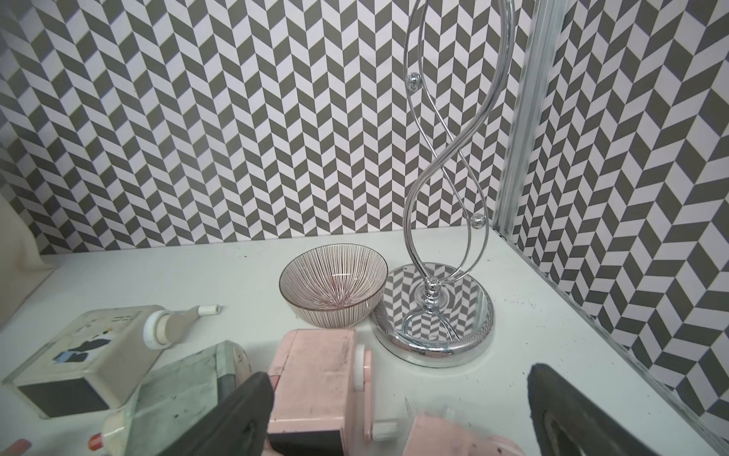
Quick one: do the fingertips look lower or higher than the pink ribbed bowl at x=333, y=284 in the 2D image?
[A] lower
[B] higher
A
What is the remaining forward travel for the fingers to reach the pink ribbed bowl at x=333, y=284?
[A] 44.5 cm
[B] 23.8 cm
B
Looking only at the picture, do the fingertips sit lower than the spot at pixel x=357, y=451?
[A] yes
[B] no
B
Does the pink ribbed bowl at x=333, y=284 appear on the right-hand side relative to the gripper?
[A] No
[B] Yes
A
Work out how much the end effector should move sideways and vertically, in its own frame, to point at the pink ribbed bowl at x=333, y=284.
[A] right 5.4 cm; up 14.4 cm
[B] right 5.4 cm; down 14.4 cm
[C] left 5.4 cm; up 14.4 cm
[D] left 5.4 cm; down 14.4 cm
D
